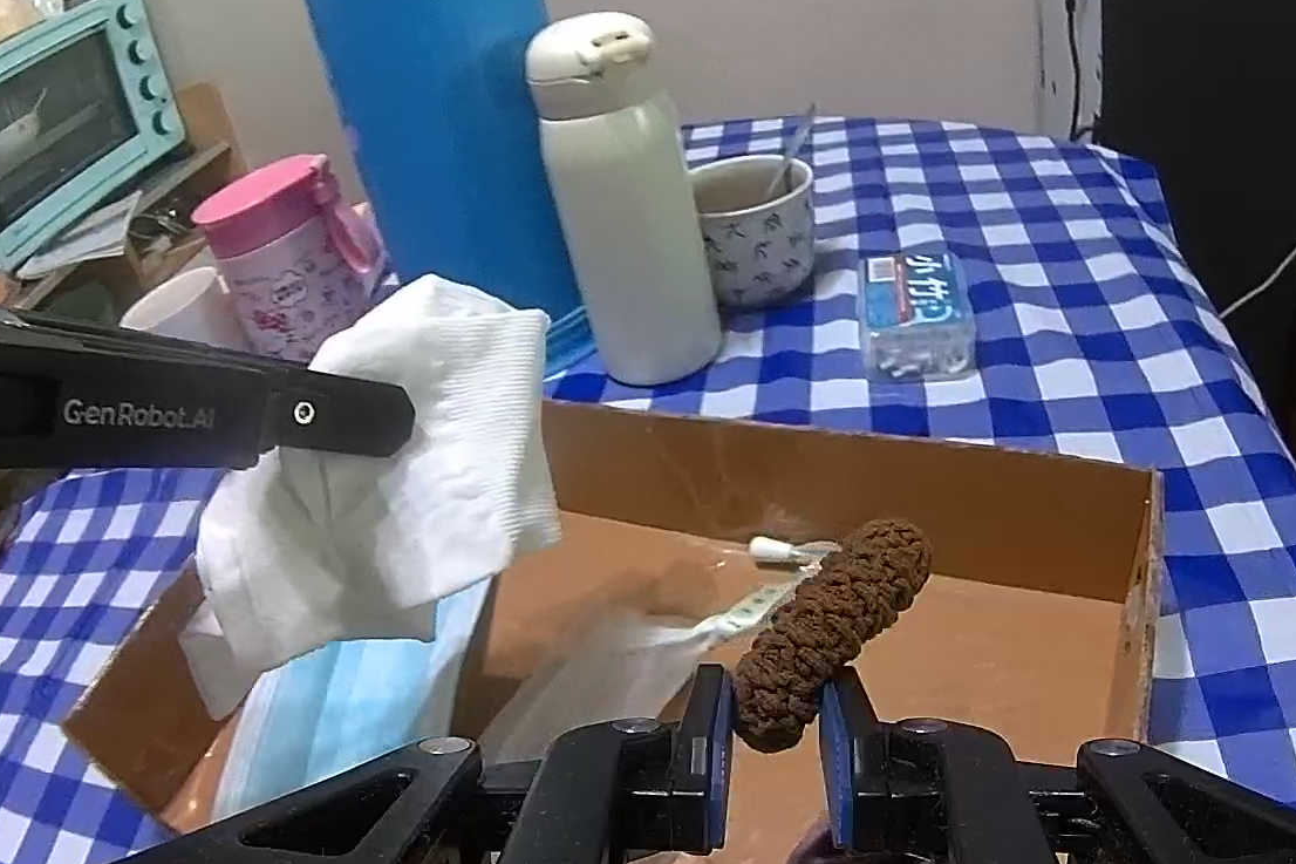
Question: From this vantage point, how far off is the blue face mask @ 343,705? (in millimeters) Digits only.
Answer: 304

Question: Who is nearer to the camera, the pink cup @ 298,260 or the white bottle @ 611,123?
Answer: white bottle

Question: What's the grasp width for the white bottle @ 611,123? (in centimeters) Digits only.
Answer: 6.6

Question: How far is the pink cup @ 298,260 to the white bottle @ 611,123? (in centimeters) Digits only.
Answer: 23.8

